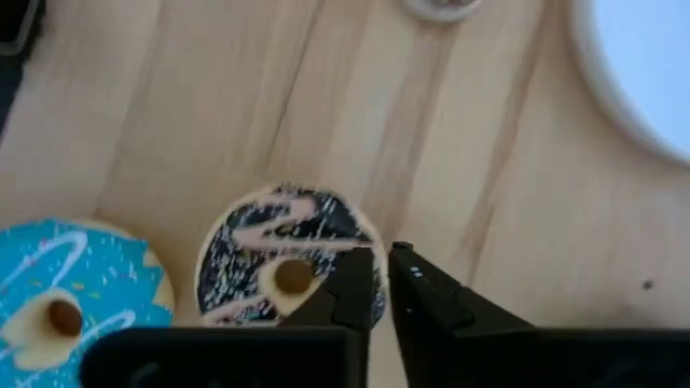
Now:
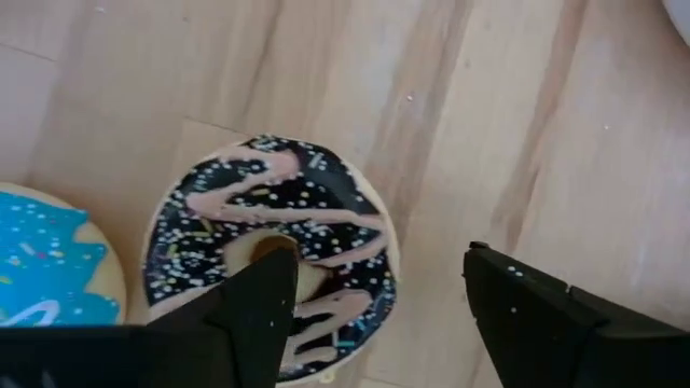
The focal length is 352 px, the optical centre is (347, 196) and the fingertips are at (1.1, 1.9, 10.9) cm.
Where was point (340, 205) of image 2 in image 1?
[344, 238]
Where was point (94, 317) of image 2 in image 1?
[158, 322]
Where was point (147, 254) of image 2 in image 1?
[199, 275]
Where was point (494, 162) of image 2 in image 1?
[460, 200]
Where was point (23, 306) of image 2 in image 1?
[110, 314]
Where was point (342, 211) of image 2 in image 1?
[345, 243]
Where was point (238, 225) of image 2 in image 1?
[270, 254]
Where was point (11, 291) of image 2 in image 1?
[102, 303]
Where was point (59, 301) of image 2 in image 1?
[135, 311]
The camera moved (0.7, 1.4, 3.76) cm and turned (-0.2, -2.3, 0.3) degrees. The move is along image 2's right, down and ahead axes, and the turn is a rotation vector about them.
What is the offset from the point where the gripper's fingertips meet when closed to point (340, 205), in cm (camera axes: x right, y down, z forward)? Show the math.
In image 1: (344, 238)
Lens distortion: small
Without the rotation = (344, 238) rotated by (0.2, 2.3, -0.3) degrees = (358, 237)
Parallax in y = 237 - 205 = 32 px
Pixels from centre = 237 - 196 = 41 px
Depth = (focal length * move down - pixels from centre * move ahead) / parallax = (352 * 1.4 - 41 * 3.76) / 32 = (492.8 - 154.16) / 32 = 338.64 / 32 = 10.6 cm
Right of the camera = (x - centre x) * depth / focal length = (340 - 347) * 10.6 / 352 = -0.2 cm
Down from the camera = (y - centre y) * depth / focal length = (205 - 196) * 10.6 / 352 = 0.3 cm
Offset = (right, down, depth) - fingertips = (-0.2, 0.3, 10.6) - (1.1, 1.9, 10.9) = (-1.3, -1.6, -0.3) cm
If I closed now, would that point be between the fingertips? maybe
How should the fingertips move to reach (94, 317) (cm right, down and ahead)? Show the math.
In image 1: (158, 322)
Lens distortion: small
Without the rotation = (158, 322) rotated by (0.2, 2.3, -0.3) degrees = (177, 319)
Parallax in x = 177 - 94 = 83 px
Pixels from centre = 177 - 347 = -170 px
Depth = (focal length * move right - pixels from centre * move ahead) / parallax = (352 * 0.7 - (-170) * 3.76) / 83 = (246.4 - (-639.2)) / 83 = 885.6 / 83 = 10.7 cm
Right of the camera = (x - centre x) * depth / focal length = (94 - 347) * 10.7 / 352 = -7.7 cm
Down from the camera = (y - centre y) * depth / focal length = (317 - 196) * 10.7 / 352 = 3.7 cm
Offset = (right, down, depth) - fingertips = (-7.7, 3.7, 10.7) - (1.1, 1.9, 10.9) = (-8.8, 1.8, -0.2) cm
If I closed now, would that point be between the fingertips? no
